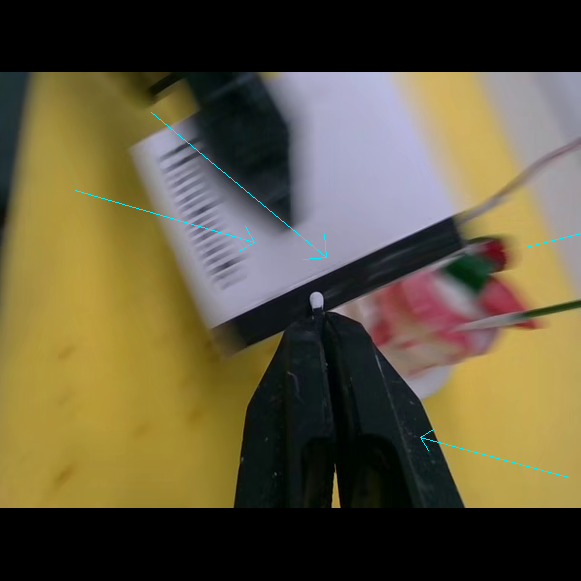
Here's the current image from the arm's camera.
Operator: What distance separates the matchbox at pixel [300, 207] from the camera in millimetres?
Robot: 117
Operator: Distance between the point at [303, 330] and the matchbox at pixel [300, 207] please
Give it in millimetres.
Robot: 50
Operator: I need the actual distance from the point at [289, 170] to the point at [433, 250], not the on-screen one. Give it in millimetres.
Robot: 55
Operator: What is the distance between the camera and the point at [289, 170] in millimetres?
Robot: 115
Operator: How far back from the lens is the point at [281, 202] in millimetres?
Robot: 117
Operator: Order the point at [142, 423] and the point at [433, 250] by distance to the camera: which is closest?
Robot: point at [433, 250]
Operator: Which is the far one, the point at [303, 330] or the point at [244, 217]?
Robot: point at [244, 217]
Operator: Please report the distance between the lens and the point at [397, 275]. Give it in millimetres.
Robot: 119
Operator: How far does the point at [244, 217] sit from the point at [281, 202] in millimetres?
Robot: 14
